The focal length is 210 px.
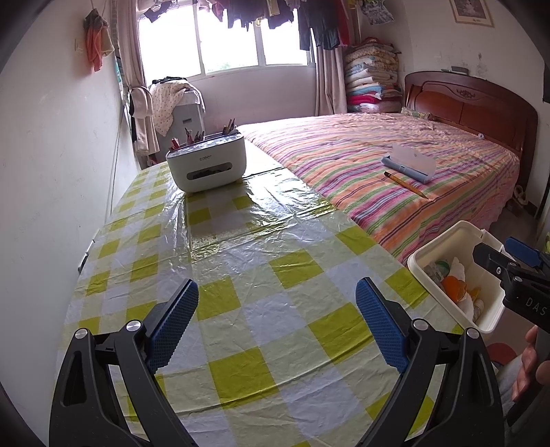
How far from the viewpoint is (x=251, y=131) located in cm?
119.5

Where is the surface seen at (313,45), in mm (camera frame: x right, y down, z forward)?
(489, -2379, 2002)

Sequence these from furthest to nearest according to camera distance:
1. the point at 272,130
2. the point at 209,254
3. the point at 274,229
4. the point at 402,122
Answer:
1. the point at 402,122
2. the point at 272,130
3. the point at 274,229
4. the point at 209,254

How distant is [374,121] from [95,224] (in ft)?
5.655

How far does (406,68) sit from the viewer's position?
1727 millimetres

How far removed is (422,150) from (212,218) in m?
0.805

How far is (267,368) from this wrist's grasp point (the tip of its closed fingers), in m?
0.111

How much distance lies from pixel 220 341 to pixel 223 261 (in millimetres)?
130

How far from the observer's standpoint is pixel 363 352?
6.68 inches

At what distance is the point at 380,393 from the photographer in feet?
0.424

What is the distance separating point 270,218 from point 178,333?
318mm

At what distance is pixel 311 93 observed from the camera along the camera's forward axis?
2518 mm

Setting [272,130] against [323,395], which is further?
[272,130]

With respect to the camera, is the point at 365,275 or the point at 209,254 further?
the point at 209,254

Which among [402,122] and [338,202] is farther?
[402,122]

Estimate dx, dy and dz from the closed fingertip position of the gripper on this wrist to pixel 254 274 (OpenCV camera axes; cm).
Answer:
(-2.8, 3.0, 14.8)

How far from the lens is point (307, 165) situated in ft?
1.966

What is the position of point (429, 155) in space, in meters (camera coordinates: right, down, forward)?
(0.551, -0.251, 0.584)

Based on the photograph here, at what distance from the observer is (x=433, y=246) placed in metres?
0.264

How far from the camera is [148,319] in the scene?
6.8cm

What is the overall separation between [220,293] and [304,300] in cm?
10.6

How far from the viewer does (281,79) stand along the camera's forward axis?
2.311 m

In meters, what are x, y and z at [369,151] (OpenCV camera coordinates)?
(0.307, -0.245, 0.625)

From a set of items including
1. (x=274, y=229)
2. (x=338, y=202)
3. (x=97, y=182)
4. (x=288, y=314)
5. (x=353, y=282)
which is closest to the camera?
(x=288, y=314)

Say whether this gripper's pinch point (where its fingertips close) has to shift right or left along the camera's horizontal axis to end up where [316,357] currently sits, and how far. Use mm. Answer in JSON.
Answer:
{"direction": "right", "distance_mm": 39}

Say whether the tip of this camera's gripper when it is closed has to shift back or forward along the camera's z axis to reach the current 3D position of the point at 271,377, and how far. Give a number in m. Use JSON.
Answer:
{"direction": "forward", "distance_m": 0.033}

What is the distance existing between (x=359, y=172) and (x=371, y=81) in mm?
2348
